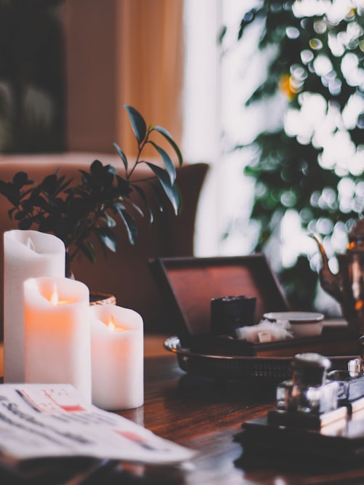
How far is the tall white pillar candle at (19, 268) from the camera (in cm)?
100.2
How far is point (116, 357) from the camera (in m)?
0.968
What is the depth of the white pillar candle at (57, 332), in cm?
89.9
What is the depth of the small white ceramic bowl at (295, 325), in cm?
118.3
